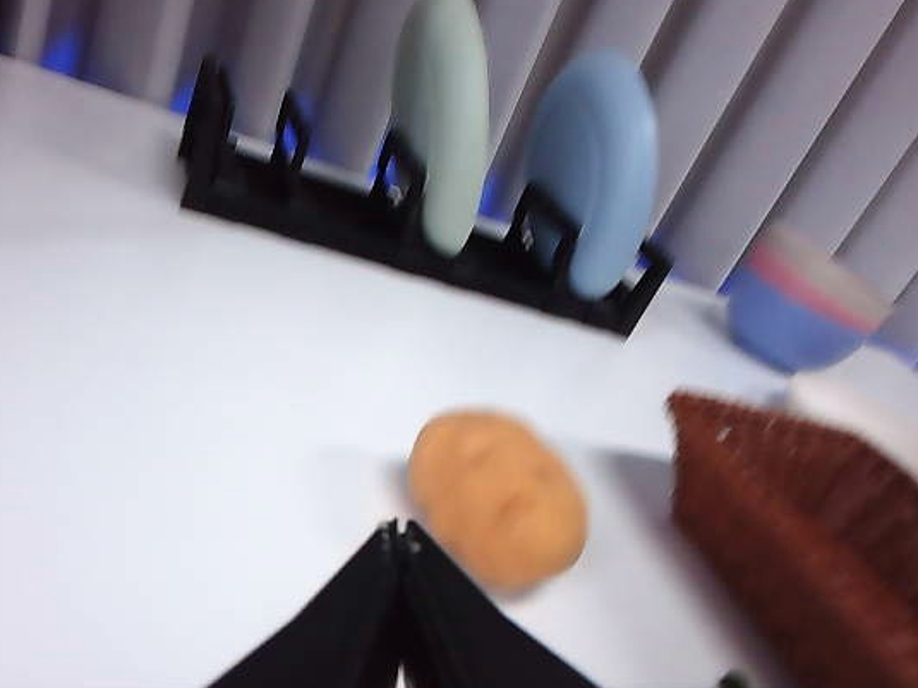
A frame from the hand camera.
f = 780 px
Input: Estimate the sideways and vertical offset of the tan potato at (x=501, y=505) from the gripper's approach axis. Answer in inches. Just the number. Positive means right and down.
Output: (+1.6, +3.1)
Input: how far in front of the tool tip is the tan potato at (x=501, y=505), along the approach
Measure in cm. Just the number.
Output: 16.0
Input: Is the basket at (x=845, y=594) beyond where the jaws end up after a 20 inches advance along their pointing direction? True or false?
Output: false
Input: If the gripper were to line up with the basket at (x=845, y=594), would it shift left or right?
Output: right
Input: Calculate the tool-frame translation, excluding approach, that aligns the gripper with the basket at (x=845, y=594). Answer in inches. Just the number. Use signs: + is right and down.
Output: (+7.3, +4.9)
